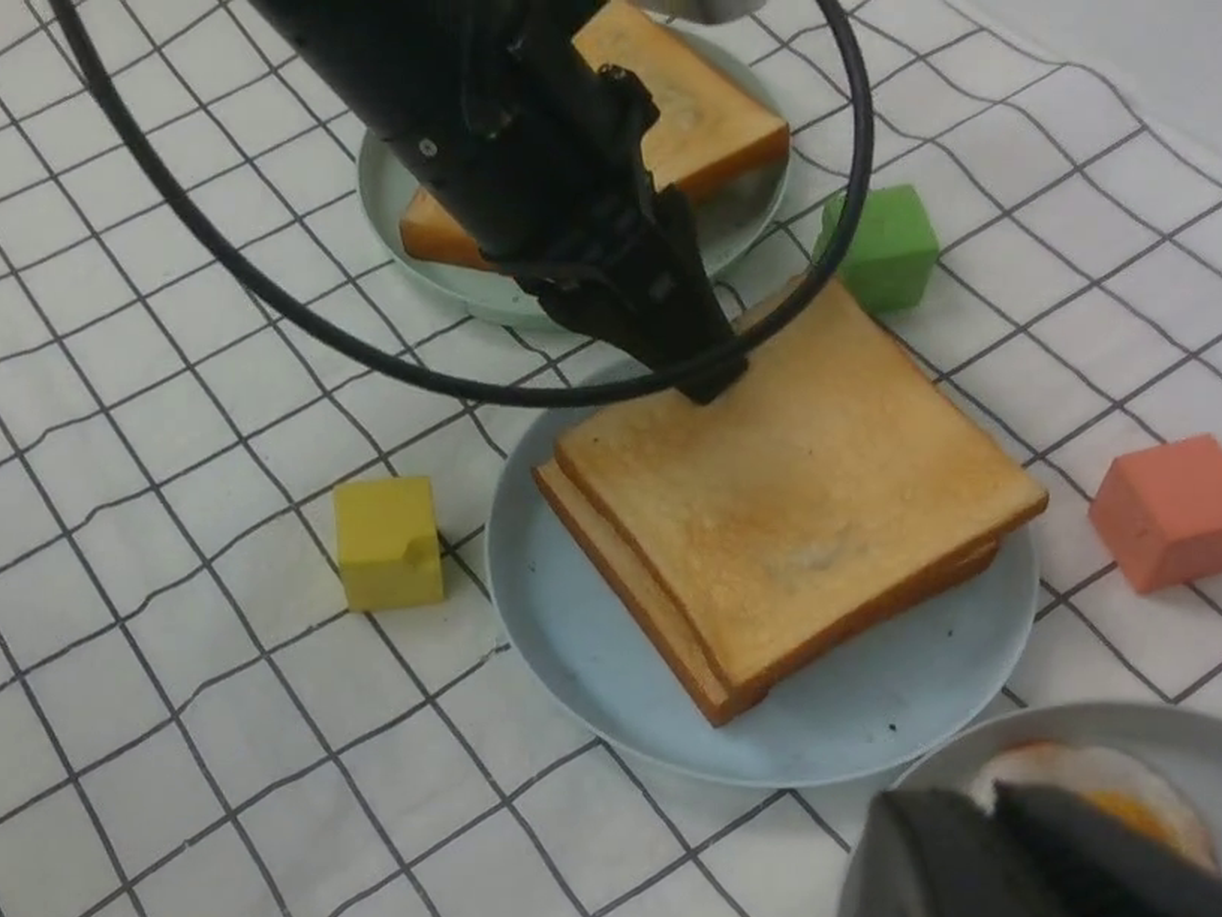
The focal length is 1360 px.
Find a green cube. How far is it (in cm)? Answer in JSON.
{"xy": [891, 252], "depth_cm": 52.3}
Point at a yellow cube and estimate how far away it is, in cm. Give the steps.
Location: (385, 544)
Opposite edges: (381, 480), (394, 607)
Apparent span = sqrt((394 - 381)^2 + (607 - 480)^2) = 128 px
Physical span ≈ 4.6 cm
Distance from the camera = focal length * physical span / apparent span = 1360 * 4.6 / 128 = 48.9 cm
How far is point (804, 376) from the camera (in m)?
0.473
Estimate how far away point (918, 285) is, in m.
0.537
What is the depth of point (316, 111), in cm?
65.3
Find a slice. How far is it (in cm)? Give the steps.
Location: (804, 499)
Opposite edges: (659, 587), (928, 382)
Apparent span = sqrt((928 - 659)^2 + (587 - 382)^2) = 338 px
Physical span ≈ 11.9 cm
Distance from the camera = focal length * physical span / apparent span = 1360 * 11.9 / 338 = 47.9 cm
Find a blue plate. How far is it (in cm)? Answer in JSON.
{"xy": [872, 706], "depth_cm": 45.6}
